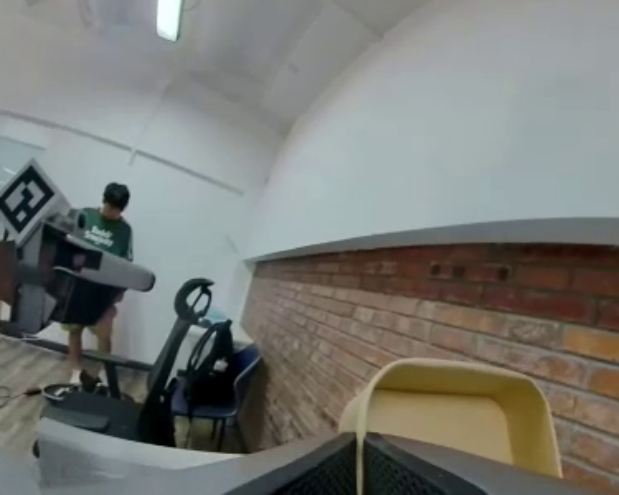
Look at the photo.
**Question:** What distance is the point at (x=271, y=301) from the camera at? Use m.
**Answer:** 1.84

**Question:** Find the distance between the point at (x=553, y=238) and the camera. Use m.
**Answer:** 0.33

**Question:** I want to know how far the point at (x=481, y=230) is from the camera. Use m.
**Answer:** 0.43

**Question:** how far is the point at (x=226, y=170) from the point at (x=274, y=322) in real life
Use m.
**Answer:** 1.95

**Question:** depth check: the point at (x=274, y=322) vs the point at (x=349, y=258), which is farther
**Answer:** point at (x=274, y=322)

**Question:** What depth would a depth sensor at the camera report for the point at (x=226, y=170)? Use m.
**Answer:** 2.86

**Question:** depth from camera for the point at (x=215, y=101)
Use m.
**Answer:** 2.91

